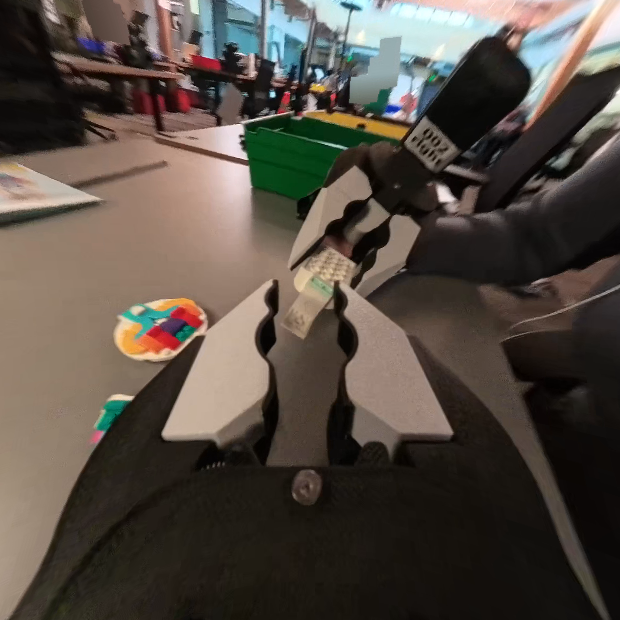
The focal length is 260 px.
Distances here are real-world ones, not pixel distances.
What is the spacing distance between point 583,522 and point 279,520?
34.1 cm

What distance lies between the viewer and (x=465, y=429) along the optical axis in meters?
0.064

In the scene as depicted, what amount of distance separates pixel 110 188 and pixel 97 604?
0.511m

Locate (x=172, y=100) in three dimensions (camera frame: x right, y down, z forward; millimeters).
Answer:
(-2482, -3789, 4699)

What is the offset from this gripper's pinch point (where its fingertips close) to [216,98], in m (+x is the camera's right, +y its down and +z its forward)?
(-1.379, -3.092, 3.672)

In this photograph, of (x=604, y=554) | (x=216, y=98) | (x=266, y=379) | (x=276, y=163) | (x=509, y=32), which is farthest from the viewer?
(x=509, y=32)

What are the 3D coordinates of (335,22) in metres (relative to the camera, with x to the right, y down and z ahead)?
(0.487, -5.392, 4.872)

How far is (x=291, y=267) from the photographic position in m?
0.159

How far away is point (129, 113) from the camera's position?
4125mm

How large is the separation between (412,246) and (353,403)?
157 mm

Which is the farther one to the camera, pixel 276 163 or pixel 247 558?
pixel 276 163

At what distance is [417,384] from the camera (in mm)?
76

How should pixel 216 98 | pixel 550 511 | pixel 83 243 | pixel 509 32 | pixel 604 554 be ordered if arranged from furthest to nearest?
pixel 509 32
pixel 216 98
pixel 83 243
pixel 604 554
pixel 550 511

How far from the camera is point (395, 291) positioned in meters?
0.309

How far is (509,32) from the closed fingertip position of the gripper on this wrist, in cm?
680.8

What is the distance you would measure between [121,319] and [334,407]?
0.179 meters

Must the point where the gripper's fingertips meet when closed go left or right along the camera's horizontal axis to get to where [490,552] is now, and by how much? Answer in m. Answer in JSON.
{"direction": "right", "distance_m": 0.029}

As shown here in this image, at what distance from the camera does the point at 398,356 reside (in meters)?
0.086

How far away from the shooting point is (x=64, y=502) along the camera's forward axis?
0.128 m

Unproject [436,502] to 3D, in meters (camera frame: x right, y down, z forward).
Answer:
(0.023, 0.036, 0.048)

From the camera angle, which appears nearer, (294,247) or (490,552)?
(490,552)

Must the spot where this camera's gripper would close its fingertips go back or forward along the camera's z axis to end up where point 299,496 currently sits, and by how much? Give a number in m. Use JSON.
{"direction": "back", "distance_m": 0.102}

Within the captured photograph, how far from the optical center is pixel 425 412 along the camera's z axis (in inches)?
2.69

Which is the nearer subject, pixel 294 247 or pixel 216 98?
pixel 294 247

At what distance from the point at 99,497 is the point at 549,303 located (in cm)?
232.5

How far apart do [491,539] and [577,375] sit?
467 millimetres

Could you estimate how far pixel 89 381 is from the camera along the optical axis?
174 millimetres
